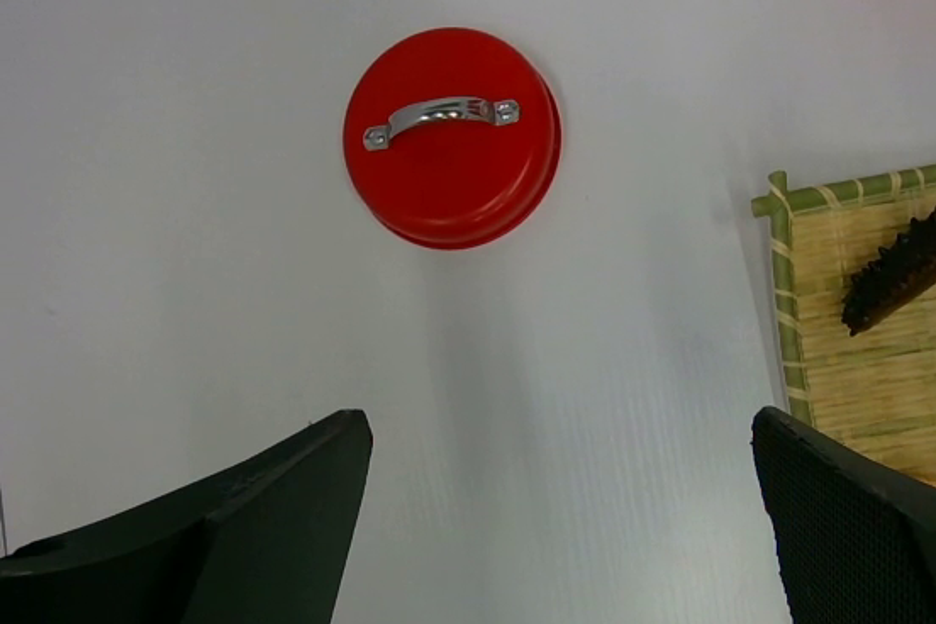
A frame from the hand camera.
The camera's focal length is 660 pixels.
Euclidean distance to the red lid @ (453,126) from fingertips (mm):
210
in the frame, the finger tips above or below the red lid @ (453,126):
below
